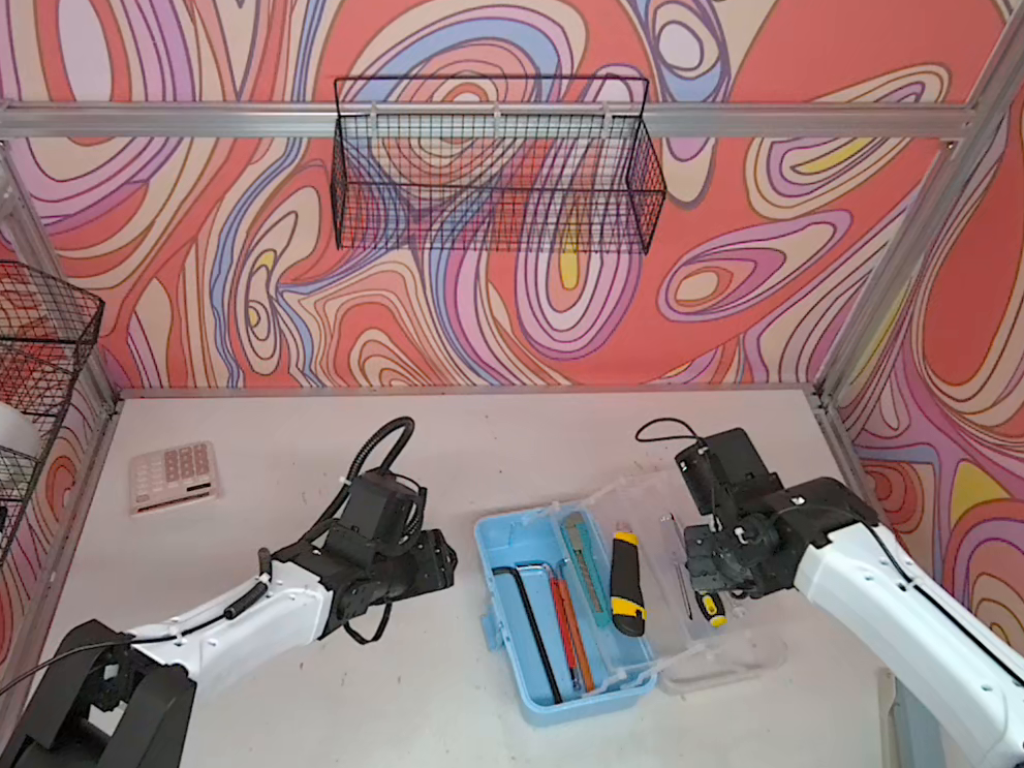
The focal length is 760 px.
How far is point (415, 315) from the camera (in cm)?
118.2
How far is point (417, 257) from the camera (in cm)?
109.8
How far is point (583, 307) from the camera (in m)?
1.169
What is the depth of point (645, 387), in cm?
128.4
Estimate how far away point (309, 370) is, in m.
1.244
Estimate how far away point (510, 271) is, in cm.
112.7
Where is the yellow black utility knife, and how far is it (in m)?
(628, 616), 0.881 m
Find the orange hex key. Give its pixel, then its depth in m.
(582, 655), 0.934 m
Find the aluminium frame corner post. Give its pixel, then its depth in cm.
(905, 275), 108.9 cm
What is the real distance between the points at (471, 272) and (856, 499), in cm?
68.5
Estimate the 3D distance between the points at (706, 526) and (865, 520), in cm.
20.7
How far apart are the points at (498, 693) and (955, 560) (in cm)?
62.2
